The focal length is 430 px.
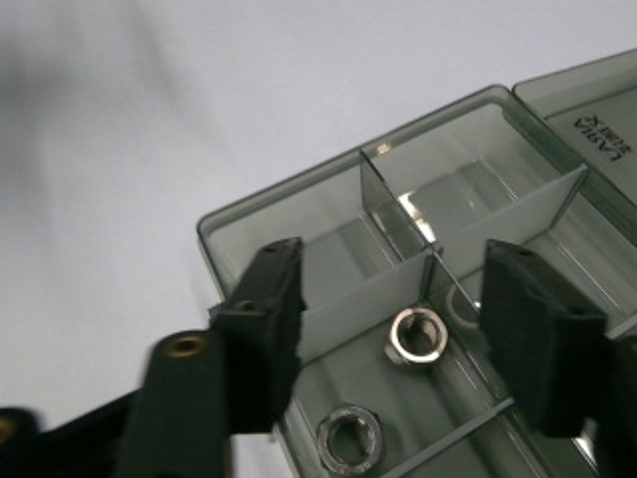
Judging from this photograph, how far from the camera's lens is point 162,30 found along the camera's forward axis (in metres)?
0.29

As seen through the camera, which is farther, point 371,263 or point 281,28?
point 281,28

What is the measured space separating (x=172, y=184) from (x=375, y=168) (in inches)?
4.41

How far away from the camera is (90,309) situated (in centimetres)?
18.8

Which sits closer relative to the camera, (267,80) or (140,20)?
(267,80)

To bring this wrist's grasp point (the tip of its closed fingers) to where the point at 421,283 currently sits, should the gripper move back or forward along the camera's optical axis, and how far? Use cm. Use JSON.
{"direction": "forward", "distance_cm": 3.9}

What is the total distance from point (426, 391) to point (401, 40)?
0.649ft

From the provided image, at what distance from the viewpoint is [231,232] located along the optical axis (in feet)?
0.51

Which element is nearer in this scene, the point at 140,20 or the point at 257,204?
the point at 257,204

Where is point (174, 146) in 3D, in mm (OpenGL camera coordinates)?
(-75, 48, -231)

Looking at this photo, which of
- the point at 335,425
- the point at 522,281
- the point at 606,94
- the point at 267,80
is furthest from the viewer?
the point at 267,80

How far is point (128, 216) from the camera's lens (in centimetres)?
21.0

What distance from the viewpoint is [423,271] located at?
5.59 inches

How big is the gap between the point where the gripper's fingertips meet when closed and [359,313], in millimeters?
40

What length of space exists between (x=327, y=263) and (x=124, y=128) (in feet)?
0.47

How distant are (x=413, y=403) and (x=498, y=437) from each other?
0.03m

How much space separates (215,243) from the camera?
155 millimetres

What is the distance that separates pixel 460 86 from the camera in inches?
8.88

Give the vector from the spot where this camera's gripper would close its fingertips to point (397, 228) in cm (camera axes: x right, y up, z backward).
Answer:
(1.2, 1.0, -4.7)

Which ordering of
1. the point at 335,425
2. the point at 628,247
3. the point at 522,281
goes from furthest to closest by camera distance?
1. the point at 628,247
2. the point at 335,425
3. the point at 522,281

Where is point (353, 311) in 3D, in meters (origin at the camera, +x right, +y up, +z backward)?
(0.012, -0.024, -0.142)

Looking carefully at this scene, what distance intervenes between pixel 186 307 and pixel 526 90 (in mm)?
174

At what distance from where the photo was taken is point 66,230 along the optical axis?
211mm

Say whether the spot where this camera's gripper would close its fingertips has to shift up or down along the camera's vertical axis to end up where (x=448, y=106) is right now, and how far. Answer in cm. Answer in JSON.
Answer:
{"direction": "up", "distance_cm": 5.8}

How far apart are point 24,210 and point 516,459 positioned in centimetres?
24.0

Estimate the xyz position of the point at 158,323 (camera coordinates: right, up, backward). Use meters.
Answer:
(-0.064, -0.034, -0.180)

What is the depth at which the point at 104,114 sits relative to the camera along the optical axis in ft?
0.82
